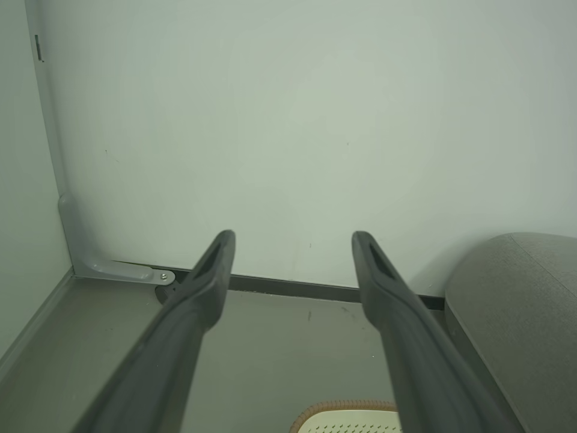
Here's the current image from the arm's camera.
(1) how far point (150, 38) from point (405, 334)
(Unit: mm) Return JSON.
Solution: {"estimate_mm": 562}
(2) Please verify whether the lens is less than 500 mm from point (144, 215). Return JSON.
Solution: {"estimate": false}
(3) Could you estimate how much farther point (150, 38) is from the camera than point (405, 334)? (Unit: mm) Return JSON.
Solution: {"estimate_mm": 385}
(4) Which is nearer to the camera, would you say: point (448, 244) or point (501, 74)? Return JSON.
Solution: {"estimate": "point (501, 74)"}
(5) dist point (448, 244) to point (34, 399)? (Unit: mm) Return JSON.
Solution: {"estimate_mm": 912}
(6) How far does point (501, 74) sit from point (276, 381)? (Unit: mm) Return JSON.
Solution: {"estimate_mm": 729}
(7) Is point (34, 399) nearer than 300 mm to the camera or not? Return JSON.
Solution: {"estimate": false}
(8) At what distance from the camera does point (276, 381) appear? (Unit: mm) Return JSON.
Solution: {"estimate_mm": 585}
